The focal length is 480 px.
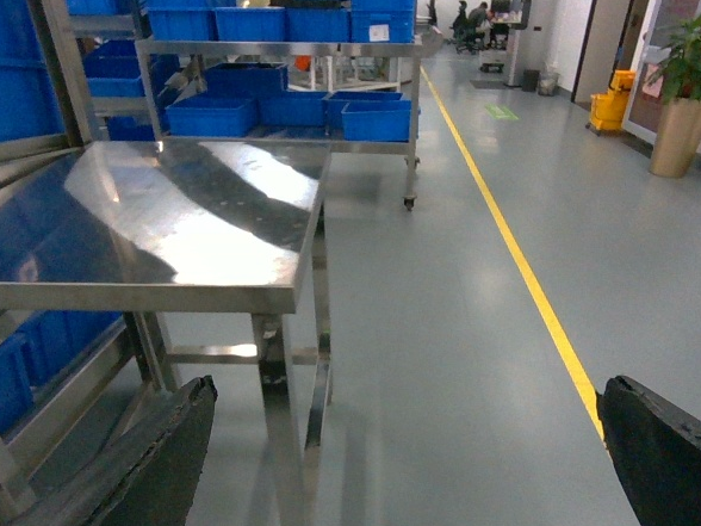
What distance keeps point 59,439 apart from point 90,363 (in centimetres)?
19.1

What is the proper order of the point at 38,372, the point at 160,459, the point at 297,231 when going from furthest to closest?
the point at 38,372 → the point at 297,231 → the point at 160,459

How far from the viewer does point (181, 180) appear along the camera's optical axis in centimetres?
87.6

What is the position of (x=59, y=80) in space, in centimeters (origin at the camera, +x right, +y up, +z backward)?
(-60.4, 37.8, -101.8)

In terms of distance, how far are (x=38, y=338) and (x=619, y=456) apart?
1.266 metres

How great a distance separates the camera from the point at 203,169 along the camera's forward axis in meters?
0.934

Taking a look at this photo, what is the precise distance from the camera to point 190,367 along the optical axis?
1600 mm

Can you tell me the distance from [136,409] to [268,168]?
0.840 meters

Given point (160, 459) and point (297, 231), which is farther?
point (297, 231)

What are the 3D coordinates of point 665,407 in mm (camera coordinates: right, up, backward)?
(57, -26, -85)

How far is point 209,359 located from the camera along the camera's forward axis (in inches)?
53.93

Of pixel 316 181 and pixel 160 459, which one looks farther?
pixel 316 181

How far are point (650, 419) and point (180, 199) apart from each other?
0.794 meters

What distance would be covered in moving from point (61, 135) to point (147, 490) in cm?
120.2

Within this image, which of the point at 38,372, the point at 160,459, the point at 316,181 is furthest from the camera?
the point at 38,372

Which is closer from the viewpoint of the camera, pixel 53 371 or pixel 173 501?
pixel 173 501

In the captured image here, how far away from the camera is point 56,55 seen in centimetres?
99.6

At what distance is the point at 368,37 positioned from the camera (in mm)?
2556

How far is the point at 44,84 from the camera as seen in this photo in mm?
1053

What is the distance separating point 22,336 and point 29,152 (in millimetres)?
381

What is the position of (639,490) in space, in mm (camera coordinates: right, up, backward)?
(53, -42, -86)

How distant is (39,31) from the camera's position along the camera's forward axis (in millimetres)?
971

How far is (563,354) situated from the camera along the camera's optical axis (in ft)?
5.426
